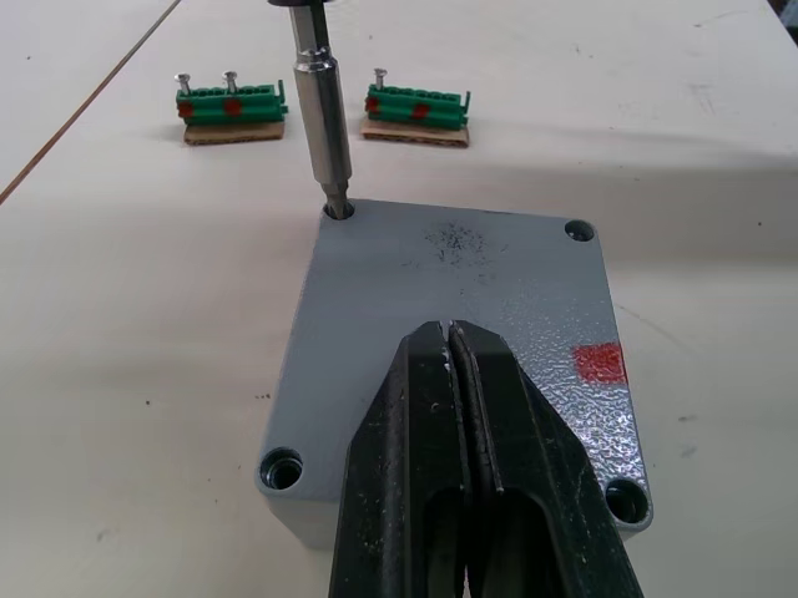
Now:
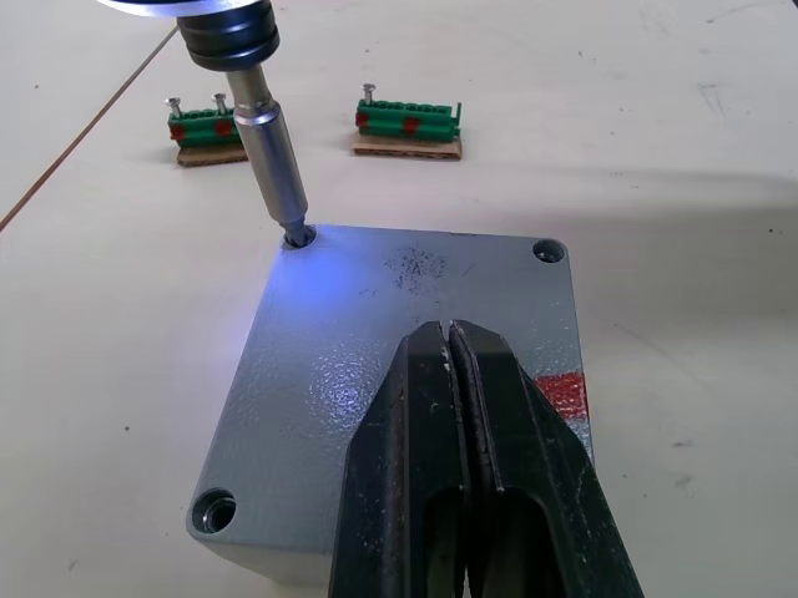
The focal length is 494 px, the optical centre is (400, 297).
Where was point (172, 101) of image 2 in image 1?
[182, 77]
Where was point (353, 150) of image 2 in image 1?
[362, 134]
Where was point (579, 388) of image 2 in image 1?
[617, 356]
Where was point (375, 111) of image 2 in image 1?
[386, 96]
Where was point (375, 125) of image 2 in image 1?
[385, 110]
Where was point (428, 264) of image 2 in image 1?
[467, 240]
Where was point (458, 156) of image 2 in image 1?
[465, 143]
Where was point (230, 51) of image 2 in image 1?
moved
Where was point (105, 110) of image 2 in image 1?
[105, 84]
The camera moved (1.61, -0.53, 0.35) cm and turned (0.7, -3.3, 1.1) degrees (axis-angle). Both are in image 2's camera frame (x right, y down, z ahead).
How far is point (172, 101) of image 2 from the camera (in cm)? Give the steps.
Match in image 1: (182, 77)
Lens distortion: small
With the camera's turn undone = (182, 77) rotated by (-0.7, 3.3, -1.1) degrees = (212, 93)
Shift in x = 212 - 172 = 40 px
Pixels from centre = 212 - 400 = -188 px
Depth = (focal length × move right - pixels from centre × move ahead) / shift = (494 × 1.61 - (-188) × 0.35) / 40 = (795.34 - (-65.8)) / 40 = 861.14 / 40 = 21.5 cm
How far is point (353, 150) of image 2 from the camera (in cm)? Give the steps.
Match in image 1: (362, 134)
Lens distortion: small
With the camera's turn undone = (362, 134) rotated by (-0.7, 3.3, -1.1) degrees = (388, 142)
Shift in x = 388 - 353 = 35 px
Pixels from centre = 388 - 400 = -12 px
Depth = (focal length × move right - pixels from centre × move ahead) / shift = (494 × 1.61 - (-12) × 0.35) / 35 = (795.34 - (-4.2)) / 35 = 799.54 / 35 = 22.8 cm
